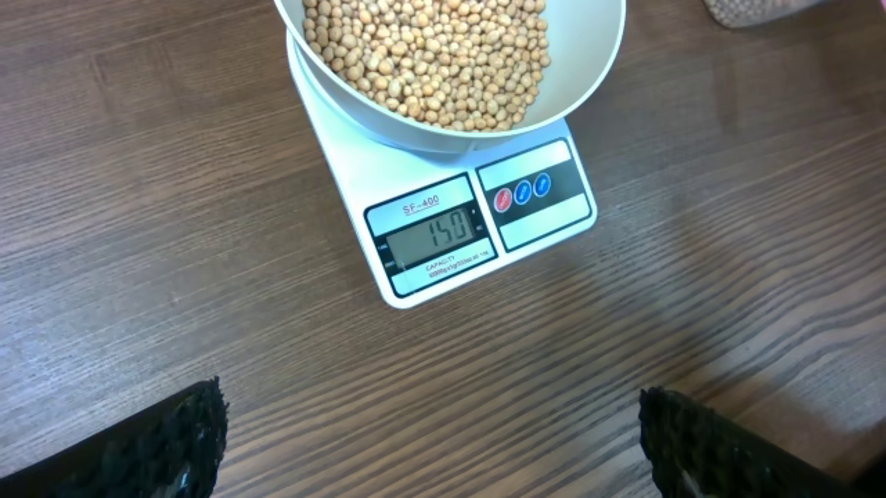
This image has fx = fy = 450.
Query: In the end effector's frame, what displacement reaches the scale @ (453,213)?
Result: 0.6 cm to the right, 2.6 cm down and 17.9 cm forward.
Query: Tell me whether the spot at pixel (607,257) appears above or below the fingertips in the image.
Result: Above.
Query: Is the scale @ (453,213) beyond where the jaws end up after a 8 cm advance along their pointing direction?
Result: Yes.
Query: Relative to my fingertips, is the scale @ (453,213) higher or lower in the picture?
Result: Higher.
